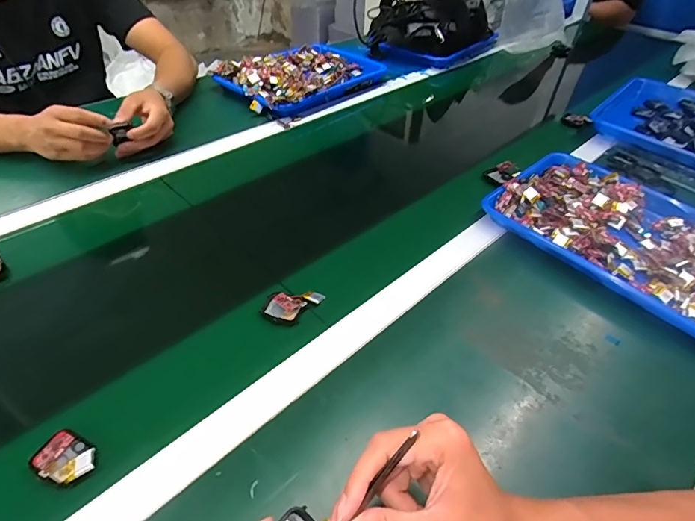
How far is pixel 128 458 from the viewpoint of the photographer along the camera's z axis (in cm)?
37.5

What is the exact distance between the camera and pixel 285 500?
13.57 inches

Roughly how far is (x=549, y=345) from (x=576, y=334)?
3.8 centimetres

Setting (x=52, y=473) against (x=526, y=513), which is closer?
(x=526, y=513)

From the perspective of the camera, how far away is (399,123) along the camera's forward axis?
2125 mm

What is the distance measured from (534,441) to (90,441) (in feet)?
1.305

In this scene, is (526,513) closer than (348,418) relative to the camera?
Yes

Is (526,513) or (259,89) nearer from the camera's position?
(526,513)

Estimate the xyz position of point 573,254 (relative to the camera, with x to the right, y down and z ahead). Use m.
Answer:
(0.288, -0.008, 0.537)

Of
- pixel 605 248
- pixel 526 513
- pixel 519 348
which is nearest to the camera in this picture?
pixel 526 513

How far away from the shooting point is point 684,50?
106.9cm

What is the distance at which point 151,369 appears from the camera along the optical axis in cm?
43.2

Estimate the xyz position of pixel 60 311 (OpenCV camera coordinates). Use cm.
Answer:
(-53.6, 9.6, 80.2)

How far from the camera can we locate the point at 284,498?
0.346 metres

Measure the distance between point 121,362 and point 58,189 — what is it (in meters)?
0.379

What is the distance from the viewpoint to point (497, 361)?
45.1cm

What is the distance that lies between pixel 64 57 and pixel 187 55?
28.0 centimetres

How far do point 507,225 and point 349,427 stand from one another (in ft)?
1.183

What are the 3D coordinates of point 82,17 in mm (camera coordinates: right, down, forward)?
(-556, -511, 899)

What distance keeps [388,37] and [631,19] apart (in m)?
1.165

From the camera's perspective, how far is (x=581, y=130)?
86.6 centimetres

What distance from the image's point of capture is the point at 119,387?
416 mm

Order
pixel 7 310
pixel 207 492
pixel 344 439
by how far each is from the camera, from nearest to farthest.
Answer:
1. pixel 207 492
2. pixel 344 439
3. pixel 7 310
